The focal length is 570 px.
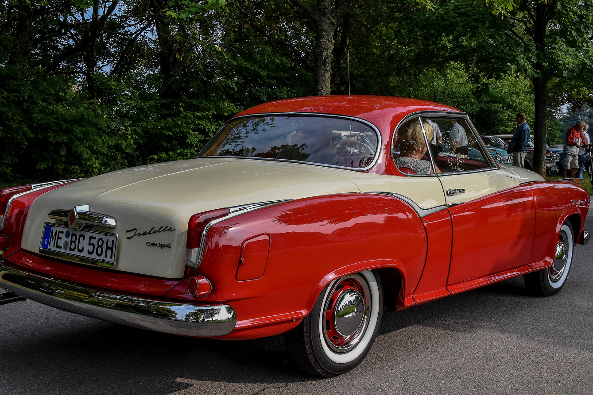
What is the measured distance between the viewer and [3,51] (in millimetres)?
12487

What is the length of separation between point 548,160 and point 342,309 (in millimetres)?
24875

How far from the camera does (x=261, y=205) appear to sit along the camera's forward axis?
289 centimetres

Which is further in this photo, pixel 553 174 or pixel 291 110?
pixel 553 174

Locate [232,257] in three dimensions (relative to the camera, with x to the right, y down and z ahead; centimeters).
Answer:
(-30, 28, 264)

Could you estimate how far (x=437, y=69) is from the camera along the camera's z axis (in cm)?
1777

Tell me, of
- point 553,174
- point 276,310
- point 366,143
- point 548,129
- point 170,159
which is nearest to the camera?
point 276,310

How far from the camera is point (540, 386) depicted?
3205 mm

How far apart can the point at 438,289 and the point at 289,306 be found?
4.51 ft

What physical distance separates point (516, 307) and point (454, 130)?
166cm

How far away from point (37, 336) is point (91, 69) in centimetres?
1452

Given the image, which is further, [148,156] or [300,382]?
[148,156]

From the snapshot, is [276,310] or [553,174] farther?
[553,174]

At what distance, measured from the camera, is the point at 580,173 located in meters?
17.0

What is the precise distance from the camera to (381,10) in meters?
18.5

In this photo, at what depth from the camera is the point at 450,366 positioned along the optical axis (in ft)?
11.5

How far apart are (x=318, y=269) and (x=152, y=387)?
1116mm

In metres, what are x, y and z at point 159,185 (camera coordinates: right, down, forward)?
(-0.77, -0.07, 3.25)

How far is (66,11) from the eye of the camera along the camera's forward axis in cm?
1437

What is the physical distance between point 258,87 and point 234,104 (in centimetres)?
109

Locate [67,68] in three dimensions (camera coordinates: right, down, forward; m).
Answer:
(-6.69, -3.77, 16.78)

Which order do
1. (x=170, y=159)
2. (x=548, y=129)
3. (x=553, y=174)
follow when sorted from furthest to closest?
(x=548, y=129), (x=553, y=174), (x=170, y=159)

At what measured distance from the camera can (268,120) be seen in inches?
168
